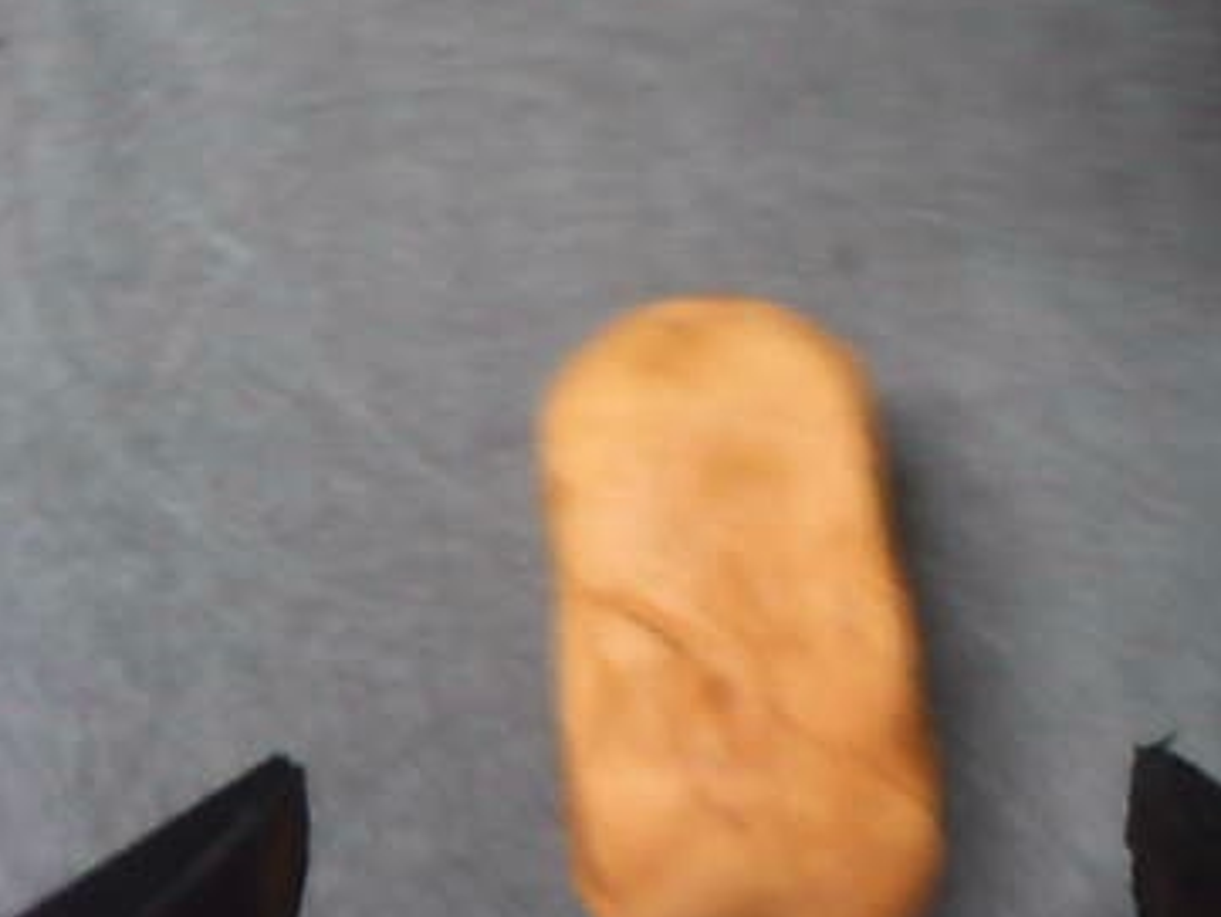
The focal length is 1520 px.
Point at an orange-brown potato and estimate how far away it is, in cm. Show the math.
Location: (745, 732)
Endpoints: (558, 659), (915, 631)
Size in pixels = sqrt((915 - 558)^2 + (659 - 631)^2) = 358 px
Real size: about 4.7 cm
Depth = focal length * real size / size in pixels = 1520 * 4.7 / 358 = 20.0 cm
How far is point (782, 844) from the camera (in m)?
0.191
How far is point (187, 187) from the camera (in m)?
0.241
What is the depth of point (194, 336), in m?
0.236
